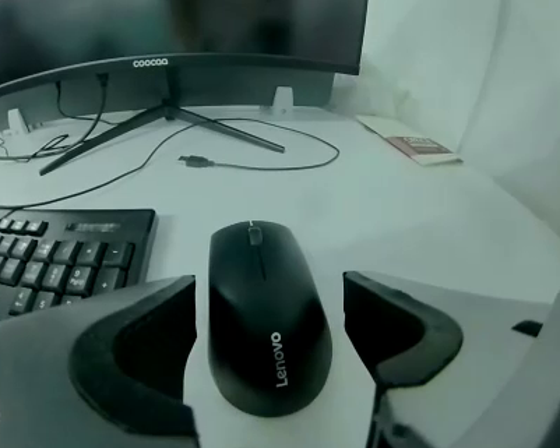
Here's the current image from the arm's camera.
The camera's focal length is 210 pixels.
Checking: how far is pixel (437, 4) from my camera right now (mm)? The depth is 243 mm.
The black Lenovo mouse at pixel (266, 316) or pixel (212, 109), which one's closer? The black Lenovo mouse at pixel (266, 316).
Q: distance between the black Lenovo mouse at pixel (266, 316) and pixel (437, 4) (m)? Around 0.648 m, point to point.
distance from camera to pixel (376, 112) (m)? 0.419 m or so.
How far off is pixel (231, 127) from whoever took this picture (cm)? Depth: 27.4 cm.
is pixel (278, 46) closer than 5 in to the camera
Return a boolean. false
